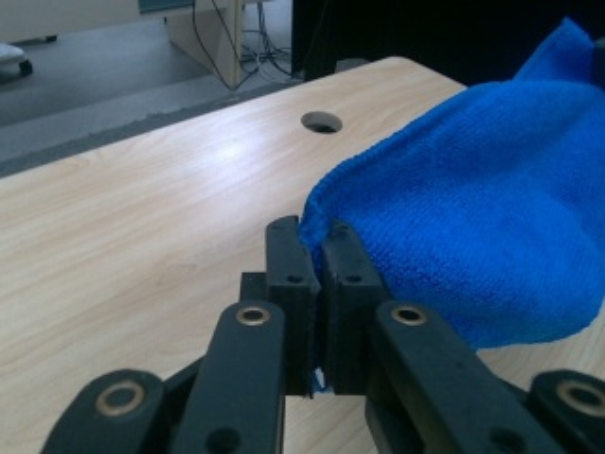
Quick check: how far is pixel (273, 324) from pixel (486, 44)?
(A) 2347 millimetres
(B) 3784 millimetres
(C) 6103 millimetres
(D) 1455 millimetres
D
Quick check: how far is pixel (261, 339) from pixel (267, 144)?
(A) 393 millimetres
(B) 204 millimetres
A
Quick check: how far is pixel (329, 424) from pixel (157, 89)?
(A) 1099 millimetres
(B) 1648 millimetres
B
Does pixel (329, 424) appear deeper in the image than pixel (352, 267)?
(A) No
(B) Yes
B
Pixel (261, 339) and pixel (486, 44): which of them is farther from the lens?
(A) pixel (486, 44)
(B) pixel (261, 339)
A
